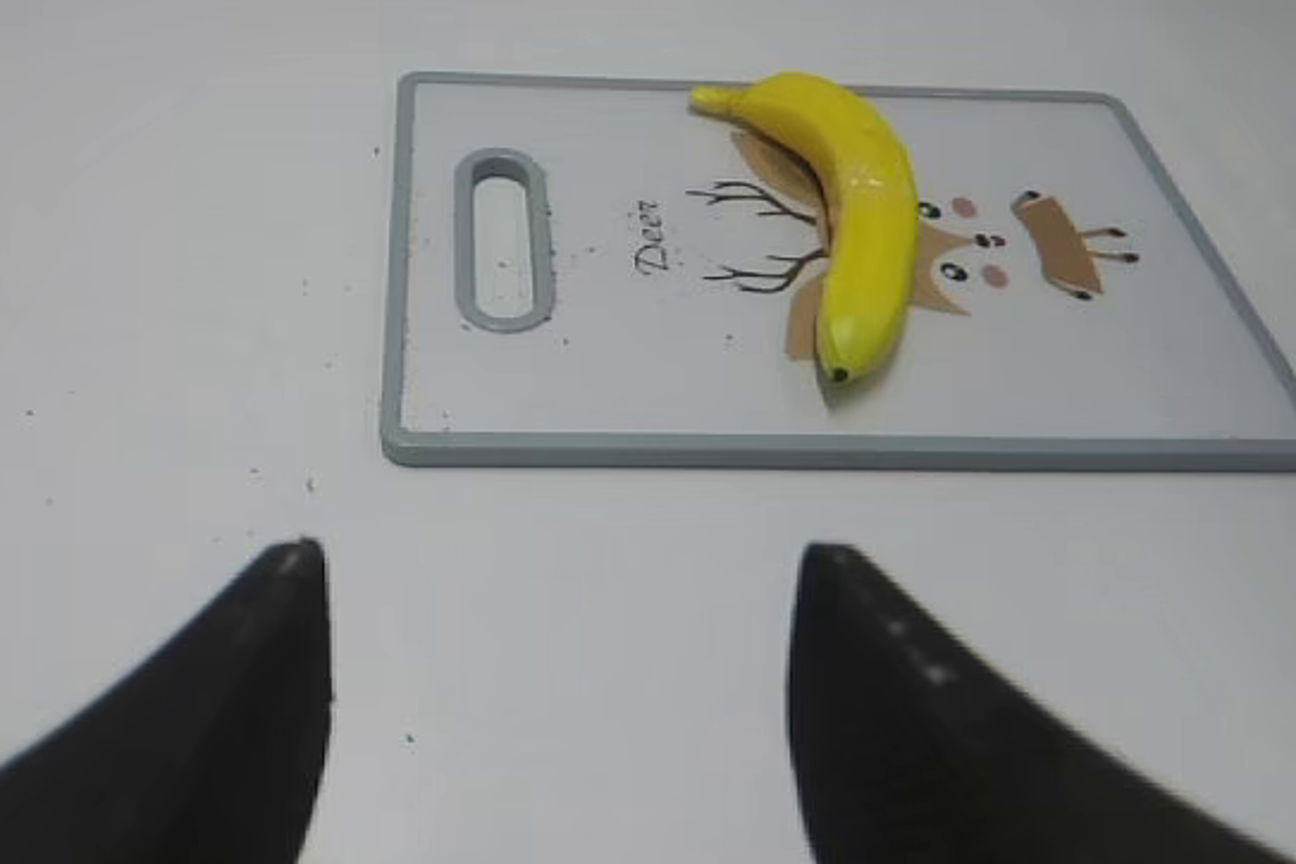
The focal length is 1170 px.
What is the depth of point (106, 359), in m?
0.44
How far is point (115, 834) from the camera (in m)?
0.07
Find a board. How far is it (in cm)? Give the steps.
Pixel: (1201, 375)
Edges: (391, 269), (1231, 275)
Span in the image = √((1231 − 391)² + (275 − 269)²) = 840 px
Real span ≈ 36.0 cm
Depth = focal length × real span / span in the image = 1170 × 36.0 / 840 = 50.1 cm
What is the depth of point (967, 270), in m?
0.50
